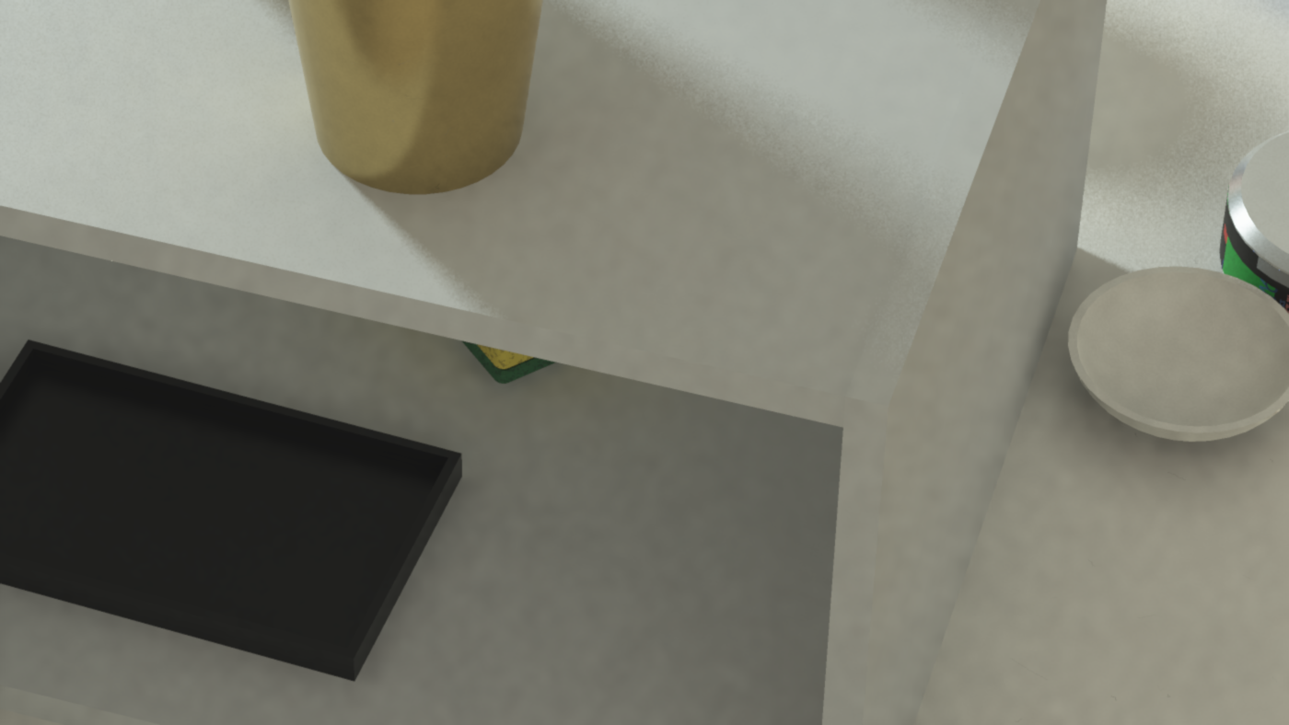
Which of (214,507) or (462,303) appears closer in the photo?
(462,303)

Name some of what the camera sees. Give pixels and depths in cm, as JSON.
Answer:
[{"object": "tray", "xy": [210, 509], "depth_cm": 141.1}]

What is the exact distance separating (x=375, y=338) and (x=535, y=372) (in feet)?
0.186

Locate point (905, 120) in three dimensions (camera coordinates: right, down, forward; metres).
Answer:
(0.075, -0.069, 1.242)

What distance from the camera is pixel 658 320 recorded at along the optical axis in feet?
3.876

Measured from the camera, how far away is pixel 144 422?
4.720ft

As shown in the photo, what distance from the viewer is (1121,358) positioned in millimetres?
1483

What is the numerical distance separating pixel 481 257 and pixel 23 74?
15.2cm

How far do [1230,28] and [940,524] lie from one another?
362mm

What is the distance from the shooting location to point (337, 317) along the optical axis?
1480 millimetres

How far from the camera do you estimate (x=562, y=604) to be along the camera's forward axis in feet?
4.556

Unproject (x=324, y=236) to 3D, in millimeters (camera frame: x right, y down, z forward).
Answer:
(-88, -35, 1203)

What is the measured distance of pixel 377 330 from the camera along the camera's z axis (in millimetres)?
1476

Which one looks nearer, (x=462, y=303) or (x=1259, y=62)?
(x=462, y=303)

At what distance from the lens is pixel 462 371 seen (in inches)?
57.59

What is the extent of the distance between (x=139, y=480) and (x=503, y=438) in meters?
0.121

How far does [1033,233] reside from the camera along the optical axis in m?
1.392

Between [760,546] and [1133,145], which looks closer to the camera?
[760,546]
